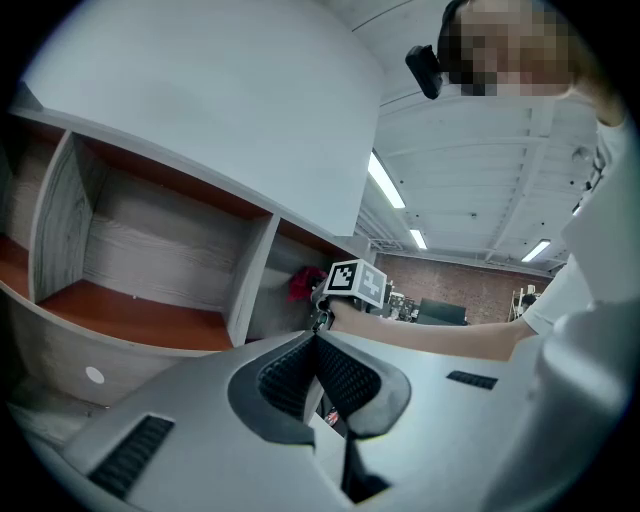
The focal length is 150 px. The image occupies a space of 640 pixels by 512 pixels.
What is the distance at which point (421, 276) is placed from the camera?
14.970 ft

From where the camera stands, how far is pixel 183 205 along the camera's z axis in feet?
0.68

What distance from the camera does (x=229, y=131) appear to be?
233mm

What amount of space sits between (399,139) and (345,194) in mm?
1745

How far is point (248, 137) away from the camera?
0.26 m

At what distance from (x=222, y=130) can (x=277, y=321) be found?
1.529 feet

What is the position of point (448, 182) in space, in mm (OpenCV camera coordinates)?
(1950, -1114, 1711)

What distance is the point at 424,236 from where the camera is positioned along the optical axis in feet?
12.46

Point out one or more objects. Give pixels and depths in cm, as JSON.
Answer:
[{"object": "red cloth", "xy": [305, 283], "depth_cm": 36.4}]

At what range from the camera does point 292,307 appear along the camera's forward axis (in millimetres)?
401

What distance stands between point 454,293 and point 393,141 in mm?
4742

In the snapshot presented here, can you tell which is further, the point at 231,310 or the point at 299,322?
the point at 299,322

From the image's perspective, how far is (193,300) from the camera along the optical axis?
0.773 ft

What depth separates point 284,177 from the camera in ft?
1.11

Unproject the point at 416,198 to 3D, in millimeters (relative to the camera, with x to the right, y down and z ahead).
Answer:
(1817, -1080, 2410)

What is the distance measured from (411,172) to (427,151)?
471 mm

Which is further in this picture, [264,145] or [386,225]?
[386,225]

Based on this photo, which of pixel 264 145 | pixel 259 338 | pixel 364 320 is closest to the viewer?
pixel 364 320
